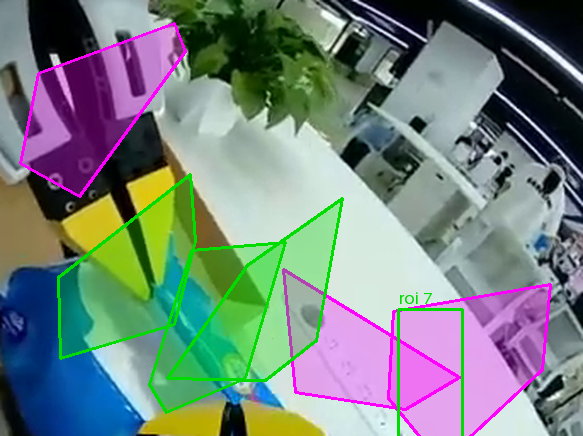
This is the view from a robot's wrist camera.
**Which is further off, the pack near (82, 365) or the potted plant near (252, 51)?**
the potted plant

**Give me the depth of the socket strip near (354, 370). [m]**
0.45 m

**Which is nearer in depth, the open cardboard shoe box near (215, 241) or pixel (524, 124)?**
the open cardboard shoe box near (215, 241)

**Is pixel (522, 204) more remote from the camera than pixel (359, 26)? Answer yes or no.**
no

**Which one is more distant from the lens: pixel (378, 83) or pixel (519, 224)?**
pixel (378, 83)

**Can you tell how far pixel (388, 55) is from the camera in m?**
5.59 m

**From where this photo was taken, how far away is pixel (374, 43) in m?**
5.66 m

